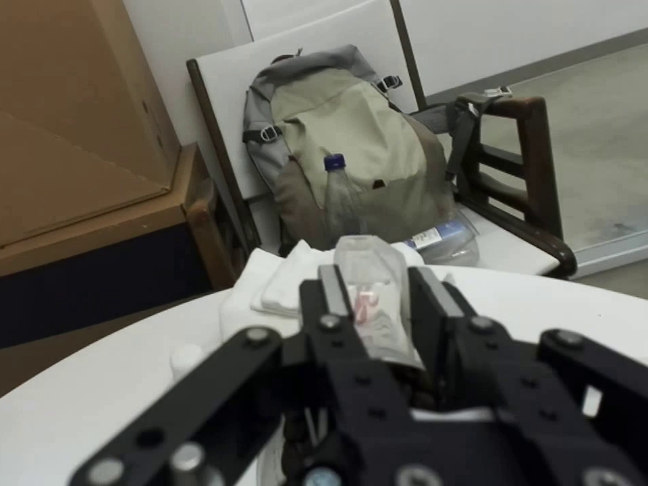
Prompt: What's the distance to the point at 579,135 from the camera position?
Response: About 2.480 m.

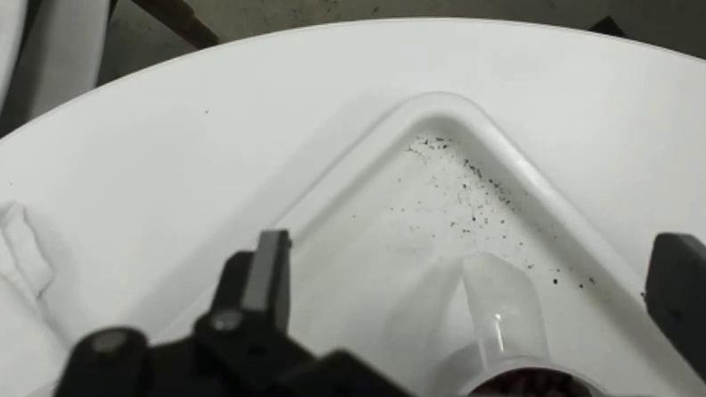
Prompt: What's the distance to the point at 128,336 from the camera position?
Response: About 0.109 m.

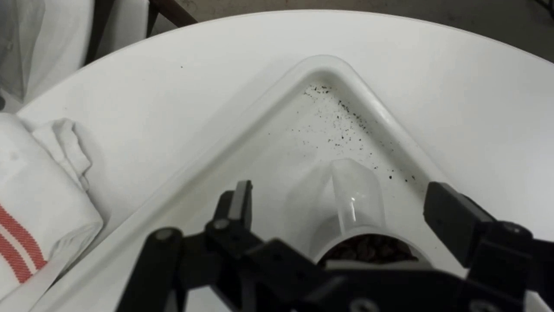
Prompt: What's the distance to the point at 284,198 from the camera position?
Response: About 0.286 m.

